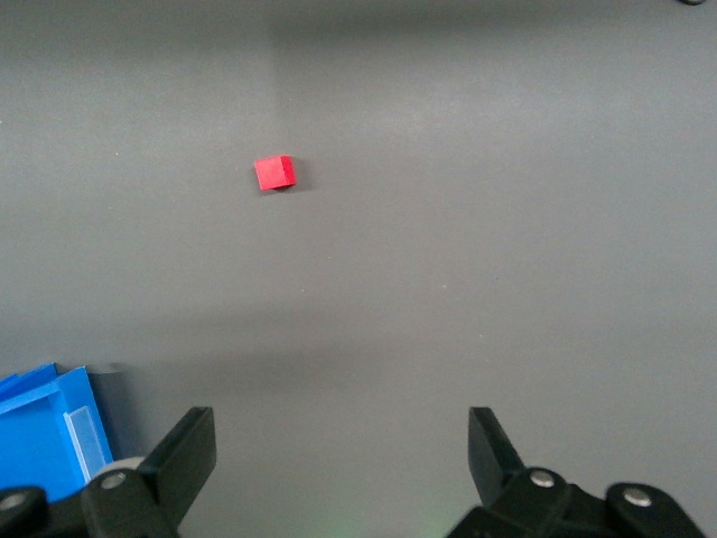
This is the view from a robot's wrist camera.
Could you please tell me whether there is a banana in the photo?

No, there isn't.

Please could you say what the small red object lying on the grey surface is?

A cube-shaped block

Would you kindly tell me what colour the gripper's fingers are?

The gripper's fingers are black.

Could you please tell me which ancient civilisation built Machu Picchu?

The Inca civilisation

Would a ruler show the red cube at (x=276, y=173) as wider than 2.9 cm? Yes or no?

yes

